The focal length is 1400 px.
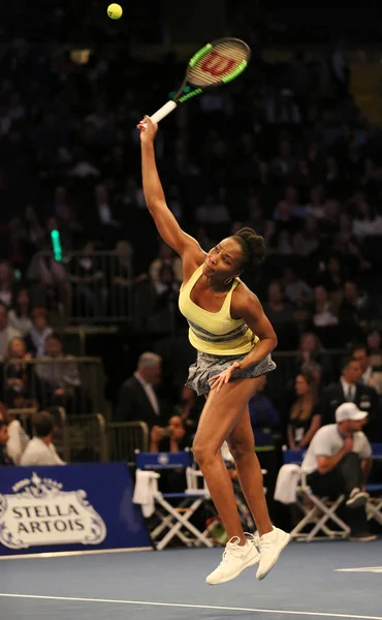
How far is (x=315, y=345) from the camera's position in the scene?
60.6ft

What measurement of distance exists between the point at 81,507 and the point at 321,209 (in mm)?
9956

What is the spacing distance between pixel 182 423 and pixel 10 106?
9.49 metres

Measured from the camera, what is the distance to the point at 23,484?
1423 centimetres

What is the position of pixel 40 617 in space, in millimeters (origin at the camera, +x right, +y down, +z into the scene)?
(-962, 1967, 8969)

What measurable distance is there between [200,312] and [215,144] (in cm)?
1538

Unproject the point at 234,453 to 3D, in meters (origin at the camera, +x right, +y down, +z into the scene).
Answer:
(0.29, 0.95, 9.31)

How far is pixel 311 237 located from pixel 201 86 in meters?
12.4

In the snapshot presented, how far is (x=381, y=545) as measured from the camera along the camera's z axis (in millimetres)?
14156

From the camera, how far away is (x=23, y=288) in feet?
61.7

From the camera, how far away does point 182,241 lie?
9.21 meters

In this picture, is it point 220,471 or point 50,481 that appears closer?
point 220,471

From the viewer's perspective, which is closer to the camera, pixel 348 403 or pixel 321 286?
pixel 348 403

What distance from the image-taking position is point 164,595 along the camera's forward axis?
33.7 feet

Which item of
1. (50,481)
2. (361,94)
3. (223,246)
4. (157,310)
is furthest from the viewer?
(361,94)

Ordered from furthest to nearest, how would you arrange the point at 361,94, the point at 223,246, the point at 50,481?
1. the point at 361,94
2. the point at 50,481
3. the point at 223,246

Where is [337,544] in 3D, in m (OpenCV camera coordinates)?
(1.51, 2.42, 14.51)

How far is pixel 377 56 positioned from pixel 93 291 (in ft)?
37.0

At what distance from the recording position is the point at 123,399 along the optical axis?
16453 mm

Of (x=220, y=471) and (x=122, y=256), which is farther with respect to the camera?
(x=122, y=256)

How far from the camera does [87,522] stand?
14.4 m

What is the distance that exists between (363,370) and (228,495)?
8298 mm

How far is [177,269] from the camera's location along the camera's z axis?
1988 centimetres
